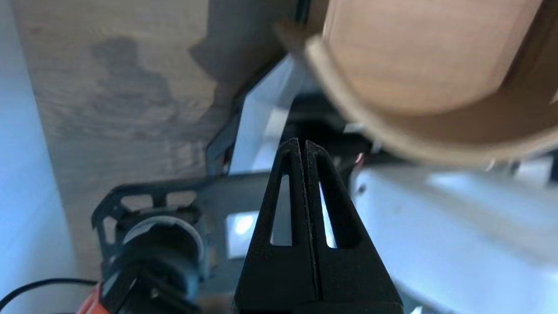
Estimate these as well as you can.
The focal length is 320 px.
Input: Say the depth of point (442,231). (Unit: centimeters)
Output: 27.5 centimeters.
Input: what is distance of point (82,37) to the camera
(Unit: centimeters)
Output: 71.9 centimeters.
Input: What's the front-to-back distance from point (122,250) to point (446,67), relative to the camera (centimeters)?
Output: 6.0 centimeters.
